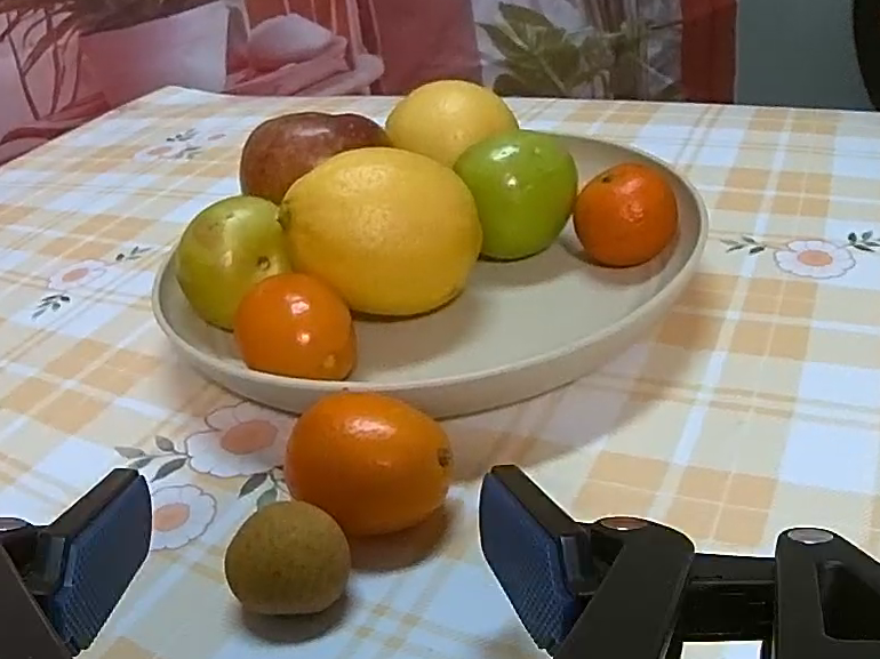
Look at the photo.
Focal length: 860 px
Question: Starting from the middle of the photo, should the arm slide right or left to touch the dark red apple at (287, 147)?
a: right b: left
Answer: b

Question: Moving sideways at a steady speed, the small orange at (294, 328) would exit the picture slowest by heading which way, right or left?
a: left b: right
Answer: b

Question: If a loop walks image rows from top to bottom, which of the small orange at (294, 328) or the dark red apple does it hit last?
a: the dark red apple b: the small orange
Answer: b

